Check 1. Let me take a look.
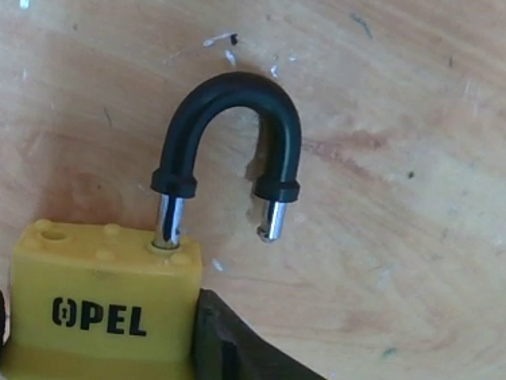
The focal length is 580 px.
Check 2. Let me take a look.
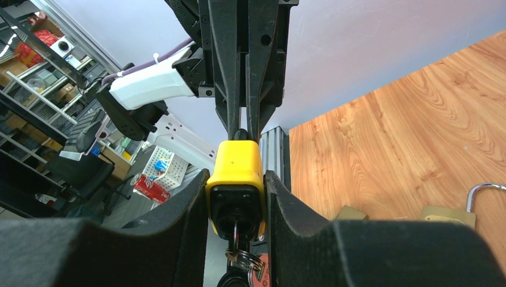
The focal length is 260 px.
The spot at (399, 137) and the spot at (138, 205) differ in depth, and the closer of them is the spot at (399, 137).
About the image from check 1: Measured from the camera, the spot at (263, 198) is 0.149 m away.
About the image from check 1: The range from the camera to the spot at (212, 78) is 0.137 m.
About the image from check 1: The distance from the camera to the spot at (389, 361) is 0.181 m.
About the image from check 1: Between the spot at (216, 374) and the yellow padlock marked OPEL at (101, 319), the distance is 0.038 m.
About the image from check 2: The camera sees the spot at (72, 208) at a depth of 3.705 m.
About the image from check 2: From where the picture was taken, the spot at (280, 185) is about 0.115 m away.
